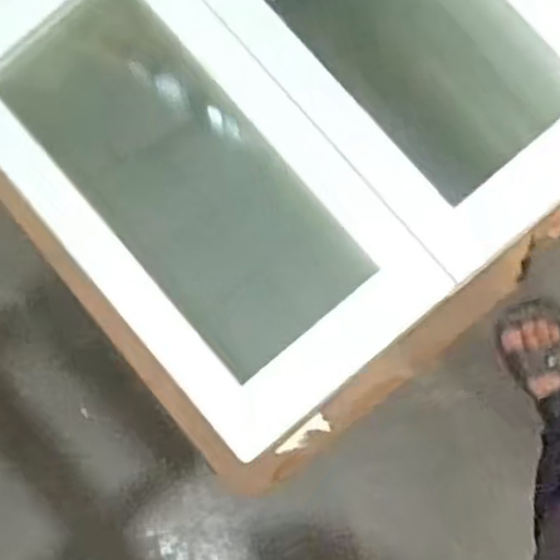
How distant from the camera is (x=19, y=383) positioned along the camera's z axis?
1279 millimetres

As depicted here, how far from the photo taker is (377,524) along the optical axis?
1.22 meters

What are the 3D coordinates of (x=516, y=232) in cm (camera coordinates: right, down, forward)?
(23.3, -4.6, 86.0)

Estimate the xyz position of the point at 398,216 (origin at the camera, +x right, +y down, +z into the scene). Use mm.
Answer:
(119, -63, 878)

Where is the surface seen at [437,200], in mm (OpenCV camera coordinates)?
(158, -79, 876)

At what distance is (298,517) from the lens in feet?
3.98

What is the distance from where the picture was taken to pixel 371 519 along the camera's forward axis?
1.22 metres

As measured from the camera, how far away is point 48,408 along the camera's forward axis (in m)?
1.27

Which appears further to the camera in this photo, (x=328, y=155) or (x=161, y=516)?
(x=161, y=516)

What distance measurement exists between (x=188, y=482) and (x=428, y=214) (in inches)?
22.85

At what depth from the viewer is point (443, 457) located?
1.21m

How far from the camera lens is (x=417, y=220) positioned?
0.88 metres

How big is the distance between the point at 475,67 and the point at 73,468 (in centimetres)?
79.5

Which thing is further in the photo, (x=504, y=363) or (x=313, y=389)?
(x=504, y=363)

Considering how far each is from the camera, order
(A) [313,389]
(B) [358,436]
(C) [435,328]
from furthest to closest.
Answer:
(B) [358,436] > (C) [435,328] > (A) [313,389]

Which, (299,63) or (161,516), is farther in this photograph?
(161,516)

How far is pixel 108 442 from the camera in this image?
126.0cm

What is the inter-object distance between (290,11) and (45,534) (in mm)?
811

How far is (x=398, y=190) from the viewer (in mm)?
880

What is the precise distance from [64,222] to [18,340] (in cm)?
46.5

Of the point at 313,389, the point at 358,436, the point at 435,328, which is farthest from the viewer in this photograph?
the point at 358,436

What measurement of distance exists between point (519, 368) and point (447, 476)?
0.19 m

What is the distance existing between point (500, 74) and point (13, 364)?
0.81m
